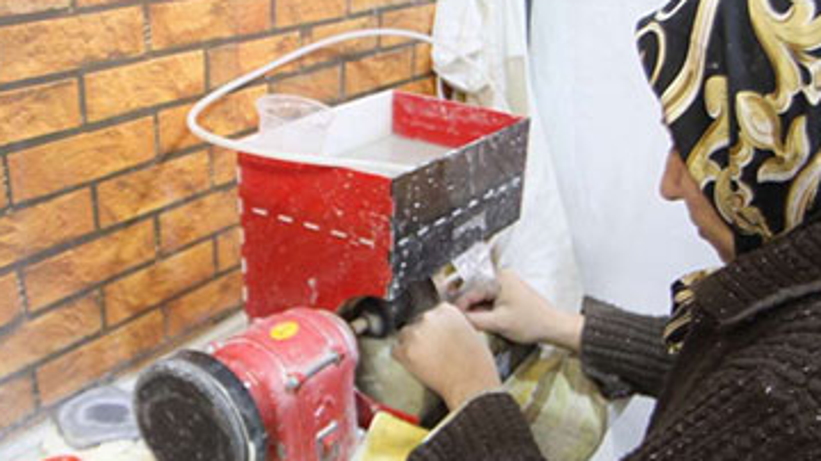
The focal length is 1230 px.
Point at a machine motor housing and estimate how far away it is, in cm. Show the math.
Location: (256, 411)
Opposite edges: (151, 450), (354, 373)
Size in pixels = √((354 - 151)² + (450 - 373)²) = 217 px
Physical size ≈ 22.9 cm
Depth = focal length × physical size / size in pixels = 1230 × 22.9 / 217 = 129.8 cm
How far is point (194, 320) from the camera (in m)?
1.691
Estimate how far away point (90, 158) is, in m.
1.435
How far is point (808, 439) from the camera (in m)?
1.006
